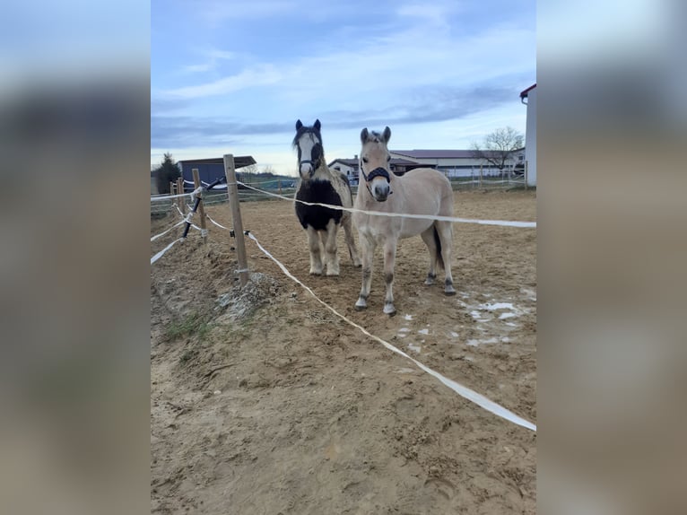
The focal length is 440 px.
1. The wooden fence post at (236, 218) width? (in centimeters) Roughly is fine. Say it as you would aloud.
nine centimetres
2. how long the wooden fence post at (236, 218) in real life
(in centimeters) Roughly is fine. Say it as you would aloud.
one hundred thirty-two centimetres
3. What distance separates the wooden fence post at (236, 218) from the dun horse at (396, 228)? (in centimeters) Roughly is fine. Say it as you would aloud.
one hundred sixty centimetres
